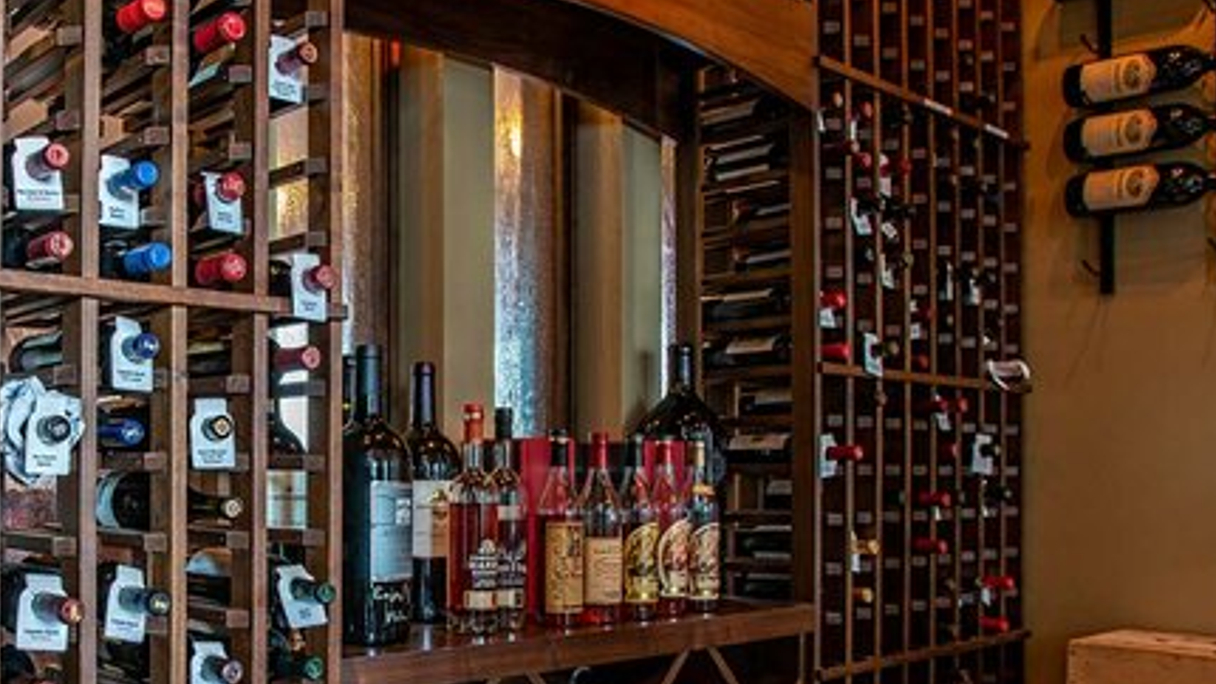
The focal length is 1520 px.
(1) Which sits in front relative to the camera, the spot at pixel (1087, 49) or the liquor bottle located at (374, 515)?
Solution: The liquor bottle located at (374, 515)
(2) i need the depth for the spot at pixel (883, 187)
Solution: 2.42 m
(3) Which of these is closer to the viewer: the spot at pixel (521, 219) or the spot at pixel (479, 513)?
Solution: The spot at pixel (479, 513)
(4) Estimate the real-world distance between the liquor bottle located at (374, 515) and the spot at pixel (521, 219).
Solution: 0.75 m
